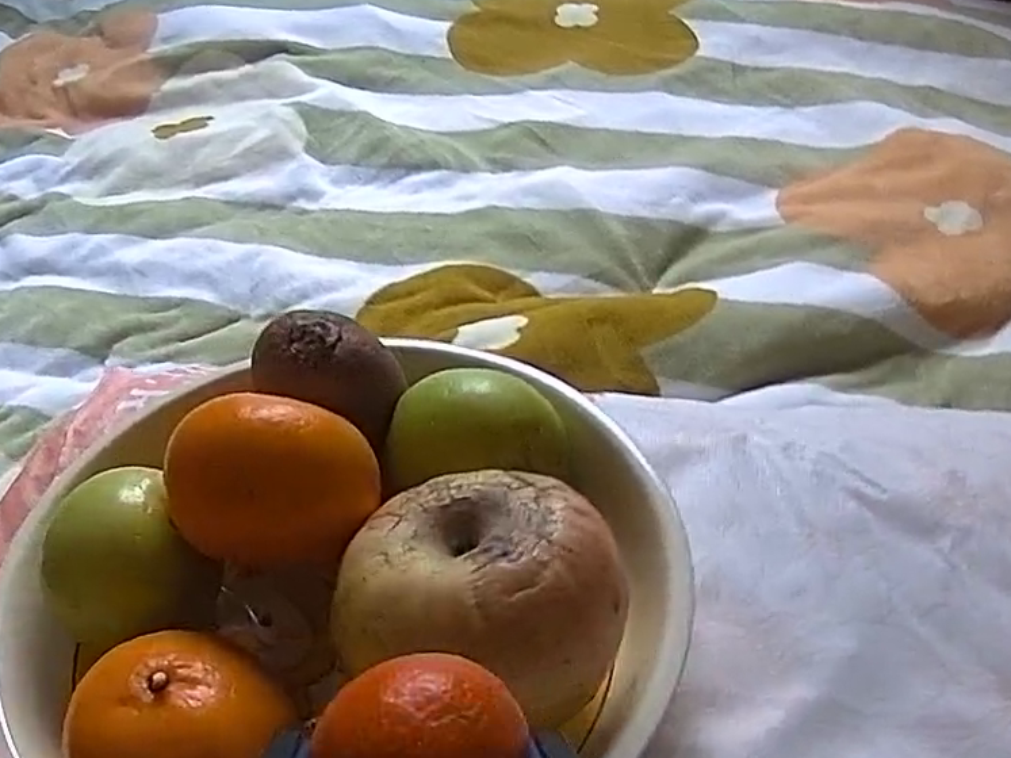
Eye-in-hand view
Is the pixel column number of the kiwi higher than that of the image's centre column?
No
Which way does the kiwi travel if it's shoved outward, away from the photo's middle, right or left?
Left
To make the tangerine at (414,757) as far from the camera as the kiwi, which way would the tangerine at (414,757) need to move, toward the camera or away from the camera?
Away from the camera
